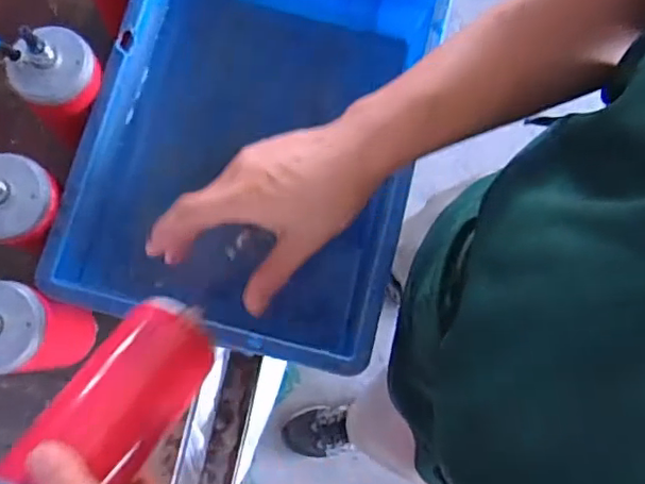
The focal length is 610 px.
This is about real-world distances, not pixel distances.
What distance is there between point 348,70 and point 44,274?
0.45m

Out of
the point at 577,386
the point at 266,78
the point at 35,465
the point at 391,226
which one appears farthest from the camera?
the point at 266,78

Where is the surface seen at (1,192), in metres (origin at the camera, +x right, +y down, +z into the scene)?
(-0.269, -0.042, 0.486)

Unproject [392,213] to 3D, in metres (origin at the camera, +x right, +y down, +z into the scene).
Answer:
(0.062, -0.026, 0.549)

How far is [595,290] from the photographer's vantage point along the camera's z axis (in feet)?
0.96

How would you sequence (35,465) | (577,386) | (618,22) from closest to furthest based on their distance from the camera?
(577,386) < (35,465) < (618,22)

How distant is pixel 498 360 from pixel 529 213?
0.09 meters

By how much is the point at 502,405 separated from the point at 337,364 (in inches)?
7.83

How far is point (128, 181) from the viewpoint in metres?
0.69

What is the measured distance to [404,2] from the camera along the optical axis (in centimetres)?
63.7

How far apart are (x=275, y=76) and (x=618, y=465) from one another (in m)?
0.60

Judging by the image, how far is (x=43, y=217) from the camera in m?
0.50

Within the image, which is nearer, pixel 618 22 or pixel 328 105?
pixel 618 22

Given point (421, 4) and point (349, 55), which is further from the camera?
point (349, 55)

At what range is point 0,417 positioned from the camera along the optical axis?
61.9cm

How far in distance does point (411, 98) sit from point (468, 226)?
0.15m

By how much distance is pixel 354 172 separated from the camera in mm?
417

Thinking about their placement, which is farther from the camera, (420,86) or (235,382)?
(235,382)

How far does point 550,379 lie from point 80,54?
17.67 inches

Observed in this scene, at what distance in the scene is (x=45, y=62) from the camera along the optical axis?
50.7cm

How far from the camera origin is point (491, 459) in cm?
35.1

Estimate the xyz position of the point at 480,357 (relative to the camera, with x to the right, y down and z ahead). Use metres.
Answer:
(0.090, 0.066, 0.359)

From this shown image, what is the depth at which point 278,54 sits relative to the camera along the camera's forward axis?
75.2cm
